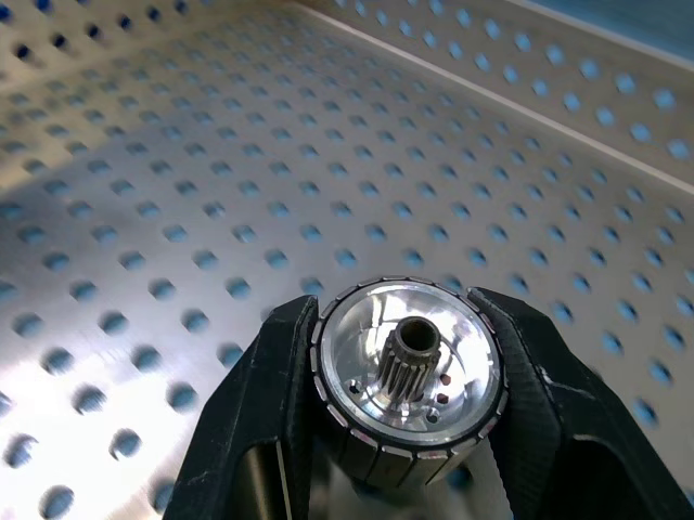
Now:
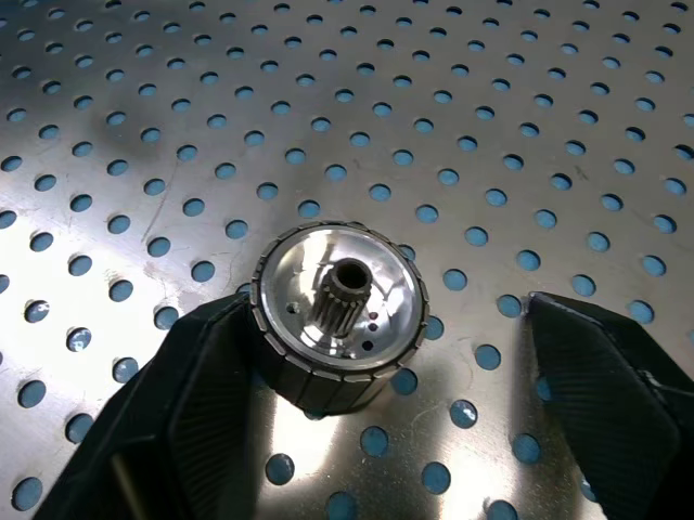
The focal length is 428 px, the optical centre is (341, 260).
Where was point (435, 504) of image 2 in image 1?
out of view
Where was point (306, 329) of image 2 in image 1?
moved
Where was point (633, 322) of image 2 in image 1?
on the gripper
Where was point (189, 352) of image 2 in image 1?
on the gripper
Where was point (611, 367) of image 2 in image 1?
on the gripper
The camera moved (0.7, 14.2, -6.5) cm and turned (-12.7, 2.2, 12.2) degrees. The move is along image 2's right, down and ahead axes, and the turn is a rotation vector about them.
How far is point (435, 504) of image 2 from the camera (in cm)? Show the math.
Match in image 1: out of view, so can't triangulate
Depth by eye ≈ 8.8 cm
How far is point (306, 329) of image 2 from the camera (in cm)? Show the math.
Match in image 1: it moved, so can't triangulate
Depth by eye ≈ 8.4 cm
